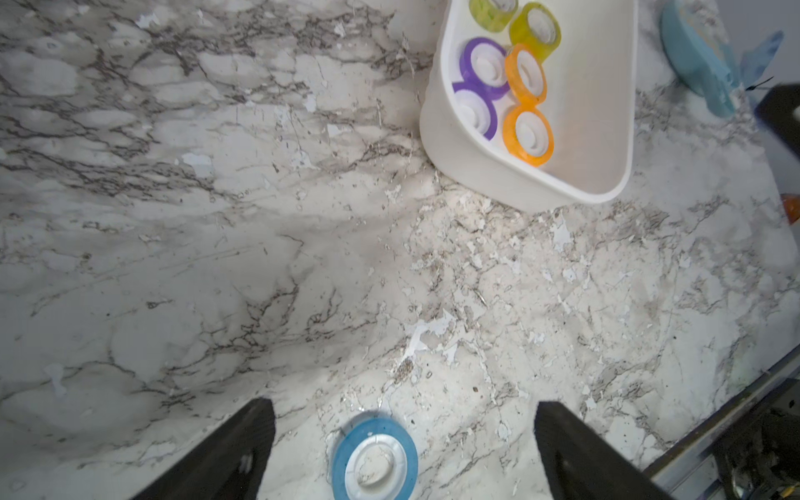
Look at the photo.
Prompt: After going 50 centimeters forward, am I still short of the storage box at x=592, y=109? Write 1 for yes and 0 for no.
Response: 0

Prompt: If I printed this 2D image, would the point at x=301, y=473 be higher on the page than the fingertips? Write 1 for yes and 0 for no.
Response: 0

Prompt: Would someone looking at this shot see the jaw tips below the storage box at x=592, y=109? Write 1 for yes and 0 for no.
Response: 1

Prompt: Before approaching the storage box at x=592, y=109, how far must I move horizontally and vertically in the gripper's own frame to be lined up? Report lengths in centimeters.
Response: 16.0 centimeters to the right, 8.4 centimeters up

